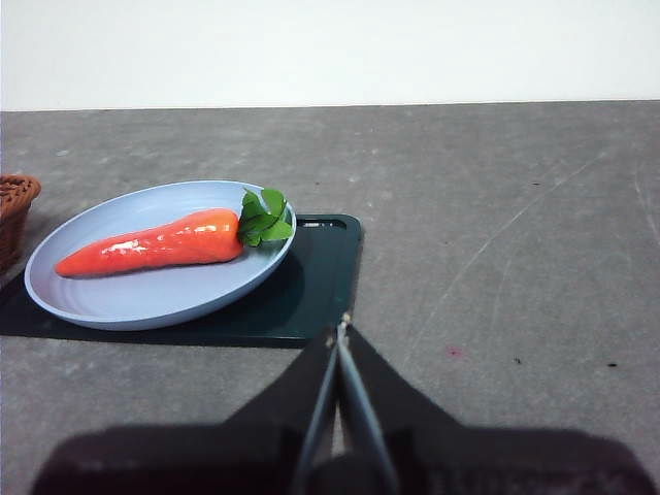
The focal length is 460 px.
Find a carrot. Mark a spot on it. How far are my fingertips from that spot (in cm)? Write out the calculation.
Where the fingertips would meet: pixel (341, 357), depth ≈ 12.3 cm
Carrot: pixel (207, 236), depth ≈ 34.6 cm
Ahead = object depth - fingertip depth = 34.6 - 12.3 = 22.3 cm
Right of the fingertips ≈ -9.8 cm
Down from the fingertips ≈ -3.7 cm
Straight-line distance = sqrt(ahead^2 + right^2 + down^2) = sqrt(22.3^2 + (-9.8)^2 + (-3.7)^2) = 24.6 cm
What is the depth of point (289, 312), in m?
0.32
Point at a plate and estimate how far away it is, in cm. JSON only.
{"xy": [145, 299], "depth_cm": 33.6}
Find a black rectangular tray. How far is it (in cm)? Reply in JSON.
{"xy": [305, 296], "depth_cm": 33.5}
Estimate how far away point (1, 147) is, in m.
0.66
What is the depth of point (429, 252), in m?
0.38
